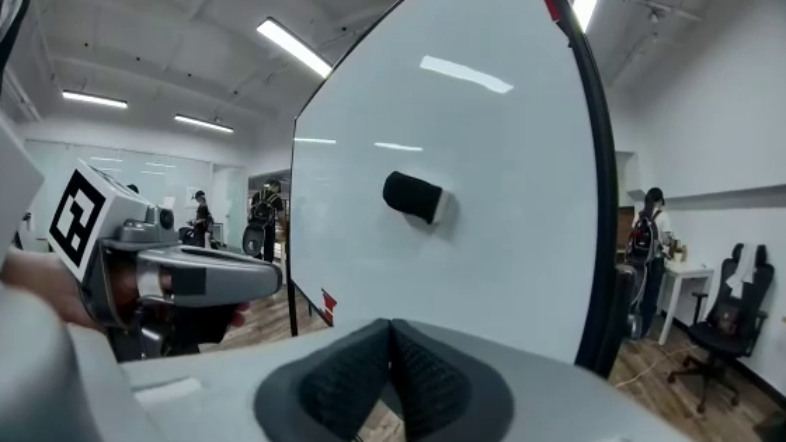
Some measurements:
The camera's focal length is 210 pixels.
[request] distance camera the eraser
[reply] ~12.4 inches
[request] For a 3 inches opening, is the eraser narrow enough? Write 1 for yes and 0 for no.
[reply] 1
